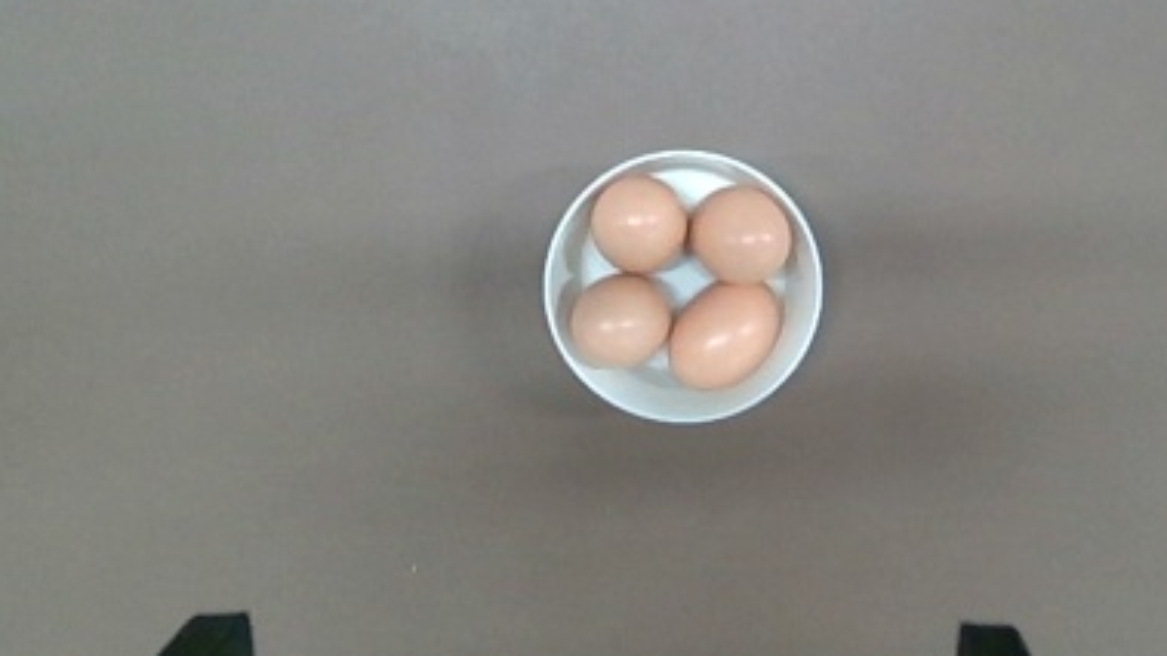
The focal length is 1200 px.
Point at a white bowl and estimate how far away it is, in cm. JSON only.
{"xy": [642, 392], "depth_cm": 52.2}
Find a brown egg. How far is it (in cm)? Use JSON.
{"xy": [725, 334], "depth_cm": 51.0}
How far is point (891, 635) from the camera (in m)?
0.583
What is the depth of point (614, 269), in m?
0.529
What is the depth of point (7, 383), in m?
0.559
